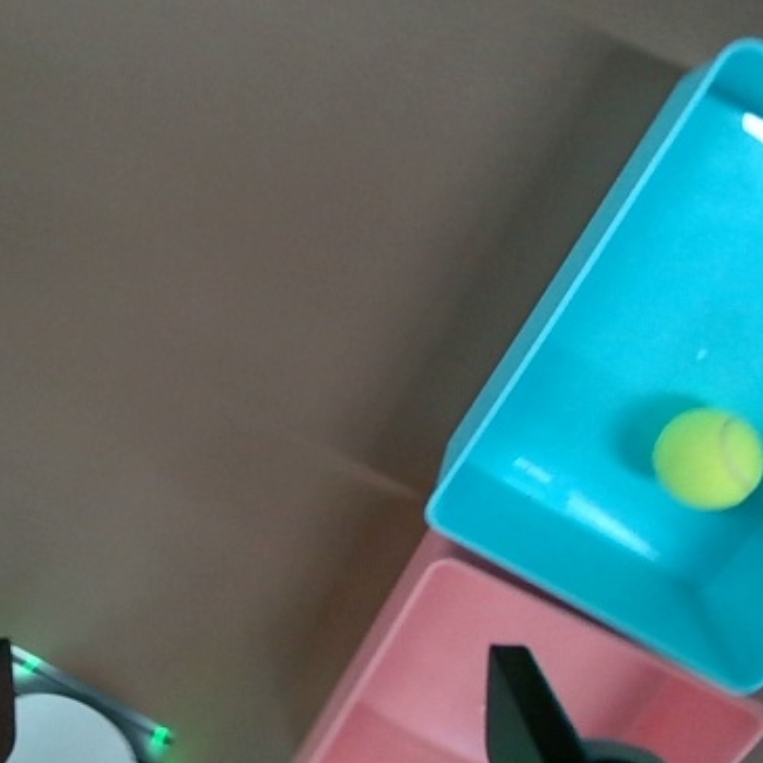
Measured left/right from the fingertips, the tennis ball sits 27 cm to the right.
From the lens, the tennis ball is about 52 cm away.
